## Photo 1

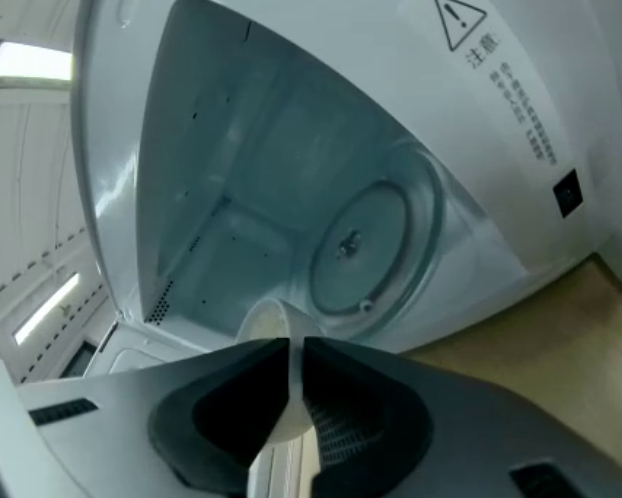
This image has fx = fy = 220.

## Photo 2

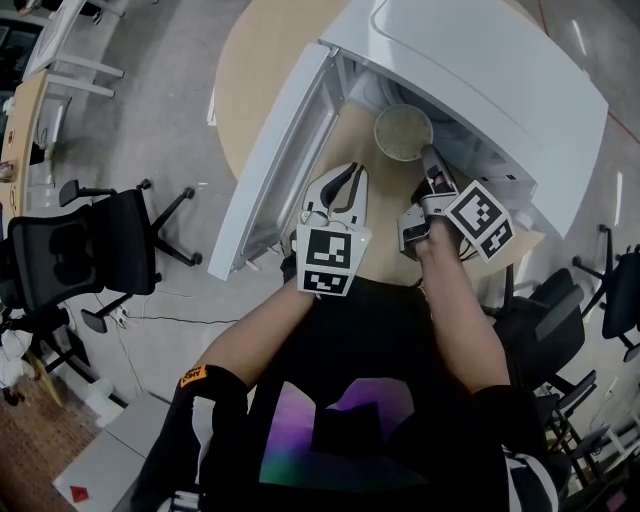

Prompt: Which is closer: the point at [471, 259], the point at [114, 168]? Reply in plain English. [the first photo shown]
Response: In the depth comparison of the point at [471, 259] and the point at [114, 168], the closer one is the point at [114, 168].

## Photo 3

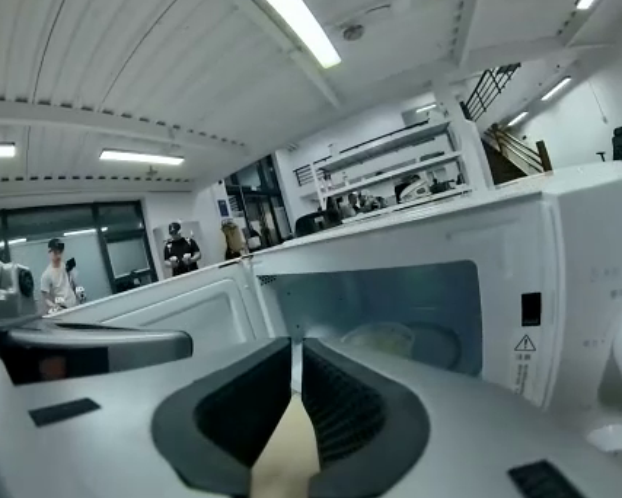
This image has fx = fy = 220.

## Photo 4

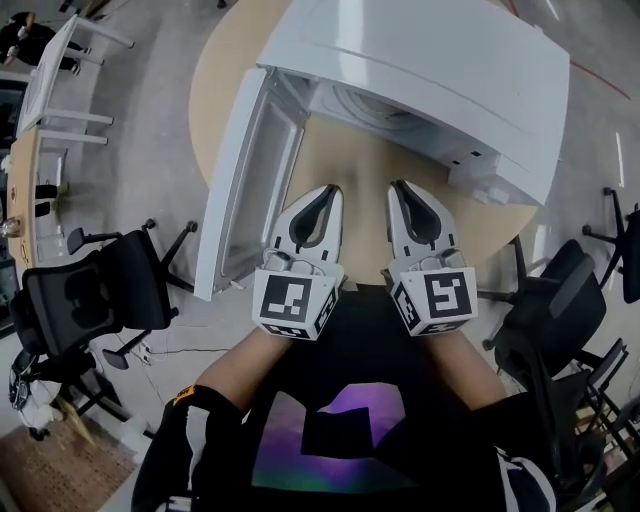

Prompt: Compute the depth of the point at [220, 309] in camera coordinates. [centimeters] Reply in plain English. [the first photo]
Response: The point at [220, 309] is at a depth of 28.2cm.

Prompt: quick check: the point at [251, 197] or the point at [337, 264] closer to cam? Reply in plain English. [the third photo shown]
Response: In the depth comparison of the point at [251, 197] and the point at [337, 264], the closer one is the point at [337, 264].

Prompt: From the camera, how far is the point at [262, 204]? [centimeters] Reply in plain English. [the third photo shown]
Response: The depth at the point at [262, 204] is 515.6cm.

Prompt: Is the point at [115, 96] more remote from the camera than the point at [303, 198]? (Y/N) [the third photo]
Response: N

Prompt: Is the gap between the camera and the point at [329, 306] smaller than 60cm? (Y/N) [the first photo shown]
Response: Y

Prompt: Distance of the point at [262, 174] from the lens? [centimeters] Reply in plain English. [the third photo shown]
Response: In camera coordinates, the point at [262, 174] has a depth of 498.4cm.

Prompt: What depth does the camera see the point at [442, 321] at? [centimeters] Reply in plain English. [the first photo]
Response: The point at [442, 321] is at a depth of 13.6cm.

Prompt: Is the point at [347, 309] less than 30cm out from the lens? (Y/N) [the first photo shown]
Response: Y

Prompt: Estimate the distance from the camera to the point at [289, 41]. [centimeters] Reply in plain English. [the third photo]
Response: The distance between the lens and the point at [289, 41] is 147.6cm.

